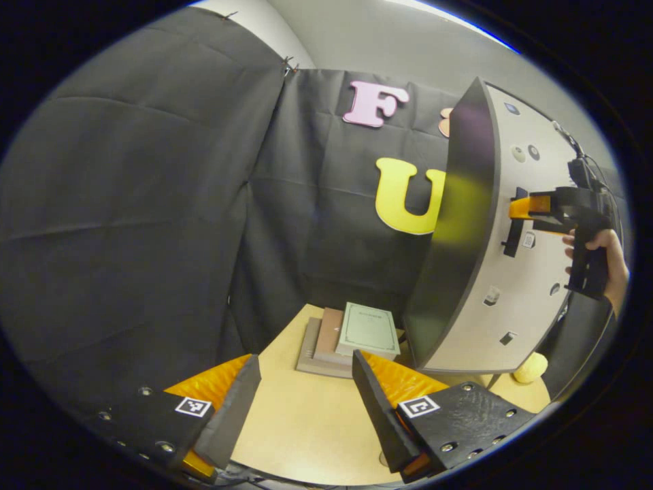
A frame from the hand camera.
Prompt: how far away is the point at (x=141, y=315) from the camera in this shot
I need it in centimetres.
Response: 47.2 cm.

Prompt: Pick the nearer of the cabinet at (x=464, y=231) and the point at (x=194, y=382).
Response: The point at (x=194, y=382).

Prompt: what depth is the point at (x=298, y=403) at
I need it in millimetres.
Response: 380 mm.

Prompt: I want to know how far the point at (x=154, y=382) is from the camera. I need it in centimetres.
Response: 47.6 cm.

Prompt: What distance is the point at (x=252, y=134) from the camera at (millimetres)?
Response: 747 mm.

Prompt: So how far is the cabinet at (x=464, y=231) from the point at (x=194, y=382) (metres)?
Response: 0.538 m.

